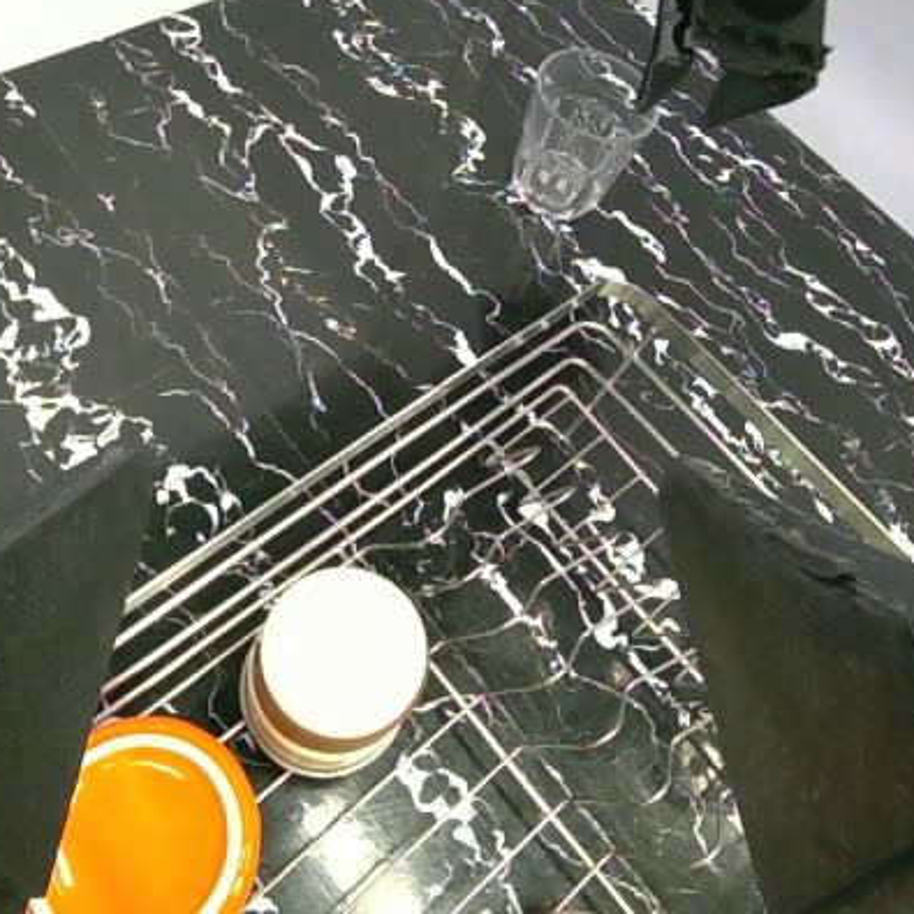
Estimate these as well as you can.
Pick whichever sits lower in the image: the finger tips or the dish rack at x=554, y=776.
The dish rack at x=554, y=776.
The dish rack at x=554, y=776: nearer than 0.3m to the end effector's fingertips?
No.
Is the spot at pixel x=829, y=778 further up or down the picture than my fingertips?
Down.
